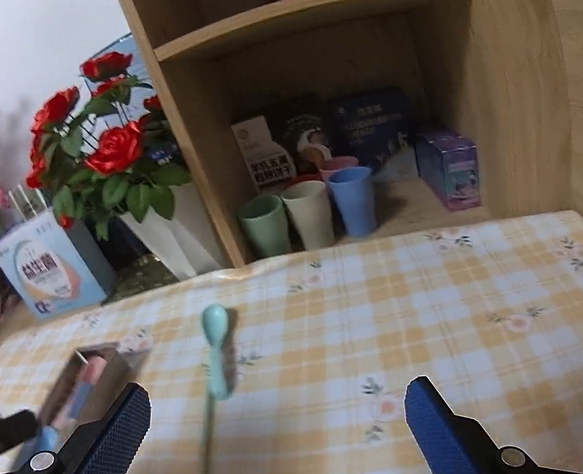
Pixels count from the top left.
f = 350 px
Say the depth of the spot at x=353, y=100. I need it in cm. Don't use digits. -> sixty-seven centimetres
Depth reading at the mint green plastic spoon at x=216, y=344? I need it in cm. Don't use digits. -> thirty-nine centimetres
How far from the camera would you say the spot at x=378, y=67 is? I need it in cm. Don't use digits. -> sixty-nine centimetres
The spot at x=406, y=173: less than 50 centimetres from camera? -> no
Which object, the spot at x=286, y=138 or the spot at x=223, y=315, has more distance to the camera? -> the spot at x=286, y=138
Distance of the spot at x=42, y=366 from the lens? I need it in cm. Don't use digits. -> forty-nine centimetres
Can you tell how far the spot at x=211, y=396 is from the camera? I need it in cm. Don't use digits. -> thirty-four centimetres
